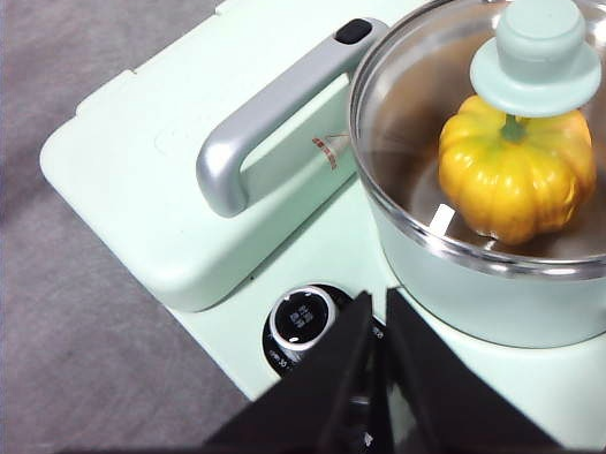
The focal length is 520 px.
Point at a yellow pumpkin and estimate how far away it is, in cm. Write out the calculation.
Location: (517, 175)
Edges: (439, 162), (594, 184)
Span in the image = √((594 - 439)² + (184 - 162)²) = 157 px
True span ≈ 7.7 cm
Depth = focal length · true span / span in the image = 520 · 7.7 / 157 = 25.5 cm
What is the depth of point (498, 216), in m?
0.255
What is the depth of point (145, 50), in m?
0.514
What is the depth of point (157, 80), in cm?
35.0
